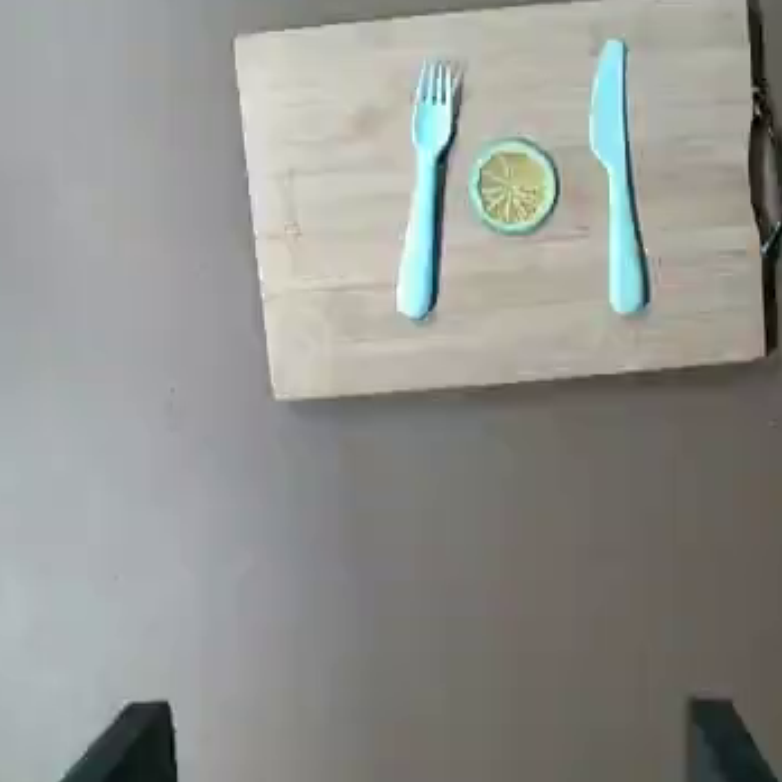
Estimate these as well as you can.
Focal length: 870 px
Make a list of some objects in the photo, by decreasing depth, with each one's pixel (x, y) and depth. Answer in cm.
1. lemon slice: [514, 184]; 57.0 cm
2. light blue knife: [608, 128]; 56.7 cm
3. light blue fork: [435, 101]; 56.5 cm

